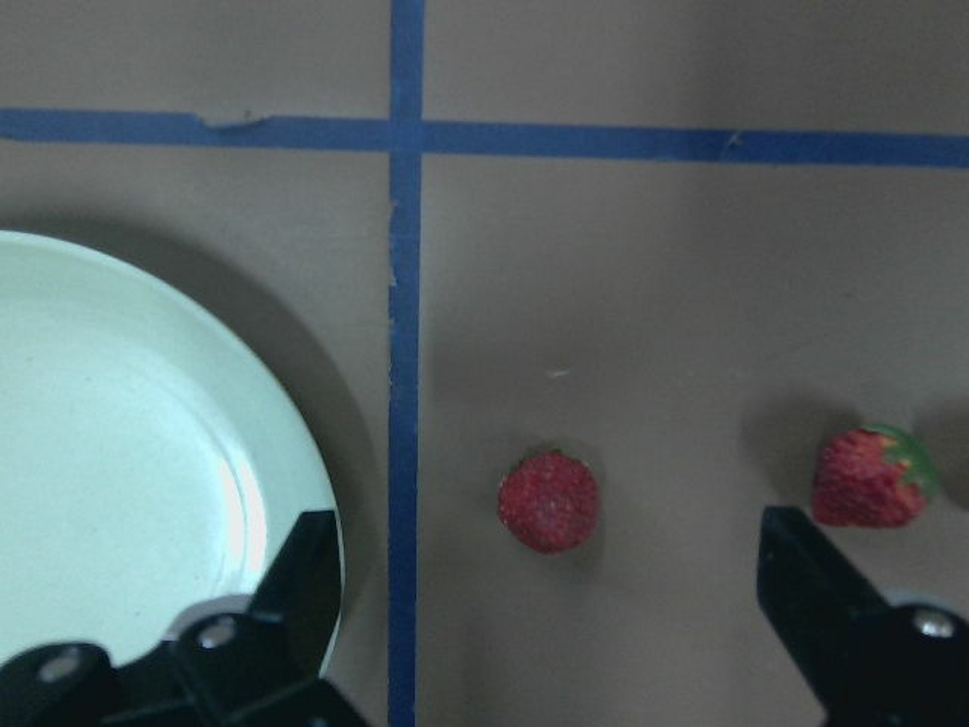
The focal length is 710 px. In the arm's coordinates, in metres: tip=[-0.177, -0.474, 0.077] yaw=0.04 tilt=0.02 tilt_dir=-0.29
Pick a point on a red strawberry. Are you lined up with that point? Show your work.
Red strawberry: at (550, 492)
Where the gripper would land: (531, 430)
Error right in the image ≈ 0.005 m
Error up in the image ≈ -0.011 m
Image right, in the arm's axes = (cos(yaw), sin(yaw)) = (cos(0.04), sin(0.04)) = (0.999, 0.040)
Image up, in the arm's axes = (-sin(yaw), cos(yaw)) = (-0.040, 0.999)
Move = error right * image right + error up * image up = 0.005 * (0.999, 0.040) + (-0.011) * (-0.040, 0.999) = (0.005, -0.011) m
Target = tip + move = (-0.177, -0.474) + (0.005, -0.011) = (-0.172, -0.485) m
Length of the move = sqrt(0.005^2 + (-0.011)^2) = 0.012 m
Lined up (within 0.02 m)? 0.012 < 0.02, so yes
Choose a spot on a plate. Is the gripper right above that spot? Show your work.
Plate: at (162, 468)
Where the gripper would land: (531, 430)
Error right in the image ≈ -0.119 m
Error up in the image ≈ -0.009 m
Image right, in the arm's axes = (cos(yaw), sin(yaw)) = (cos(0.04), sin(0.04)) = (0.999, 0.040)
Image up, in the arm's axes = (-sin(yaw), cos(yaw)) = (-0.040, 0.999)
Move = error right * image right + error up * image up = -0.119 * (0.999, 0.040) + (-0.009) * (-0.040, 0.999) = (-0.119, -0.014) m
Target = tip + move = (-0.177, -0.474) + (-0.119, -0.014) = (-0.296, -0.488) m
Length of the move = sqrt((-0.119)^2 + (-0.014)^2) = 0.120 m
Lined up (within 0.02 m)? 0.120 >= 0.02, so no
